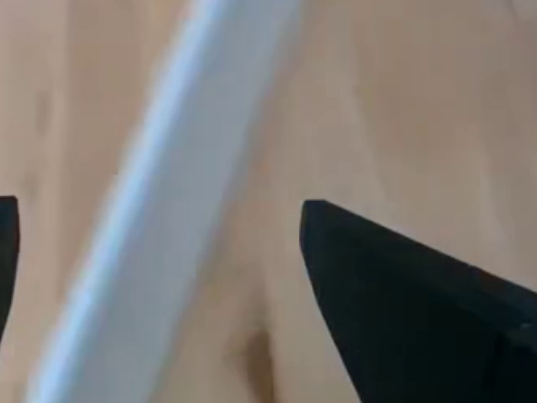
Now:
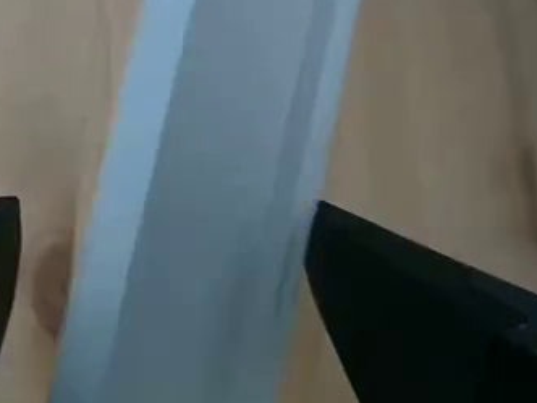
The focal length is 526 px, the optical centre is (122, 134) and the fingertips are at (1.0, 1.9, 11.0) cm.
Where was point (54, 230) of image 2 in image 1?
[253, 322]
